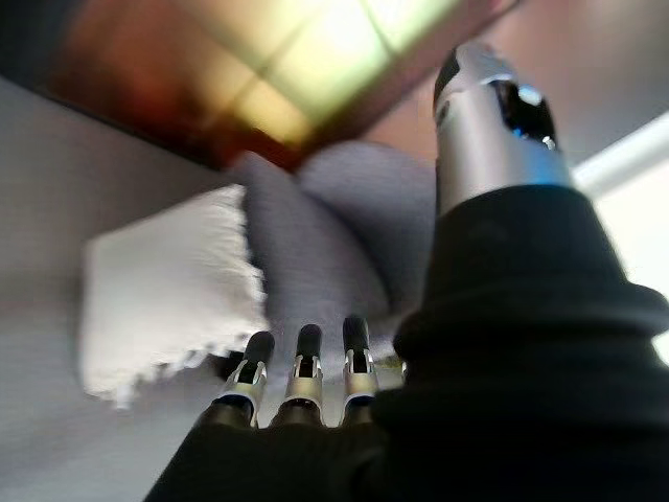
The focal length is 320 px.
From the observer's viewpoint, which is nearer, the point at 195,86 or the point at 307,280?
the point at 307,280

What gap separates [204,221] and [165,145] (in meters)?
0.742

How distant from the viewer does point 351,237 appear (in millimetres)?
1069

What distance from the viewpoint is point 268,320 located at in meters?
0.637

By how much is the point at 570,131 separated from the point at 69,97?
158.7cm

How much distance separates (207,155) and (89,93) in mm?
428

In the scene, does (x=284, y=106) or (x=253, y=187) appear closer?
(x=253, y=187)

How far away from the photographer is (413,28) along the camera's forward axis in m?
1.172

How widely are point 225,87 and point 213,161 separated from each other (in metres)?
0.339

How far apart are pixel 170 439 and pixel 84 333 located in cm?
29.2

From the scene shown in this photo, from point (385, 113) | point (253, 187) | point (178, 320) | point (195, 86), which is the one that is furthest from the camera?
point (385, 113)

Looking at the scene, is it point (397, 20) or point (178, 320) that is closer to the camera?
point (178, 320)

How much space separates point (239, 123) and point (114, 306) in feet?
2.946

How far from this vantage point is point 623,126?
1.000 m

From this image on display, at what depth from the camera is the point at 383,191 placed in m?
1.064

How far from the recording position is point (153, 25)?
87.7 cm

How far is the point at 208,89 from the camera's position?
1.087 m

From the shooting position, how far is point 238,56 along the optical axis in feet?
3.396

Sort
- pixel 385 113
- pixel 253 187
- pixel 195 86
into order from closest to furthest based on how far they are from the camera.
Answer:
pixel 253 187 < pixel 195 86 < pixel 385 113

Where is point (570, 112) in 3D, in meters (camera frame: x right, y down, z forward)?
(0.825, -0.481, 1.082)

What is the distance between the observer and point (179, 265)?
23.18 inches

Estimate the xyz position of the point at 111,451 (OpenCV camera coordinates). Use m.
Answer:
(-0.402, 0.368, 0.597)

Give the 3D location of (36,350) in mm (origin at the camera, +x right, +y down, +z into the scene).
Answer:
(-534, 178, 586)
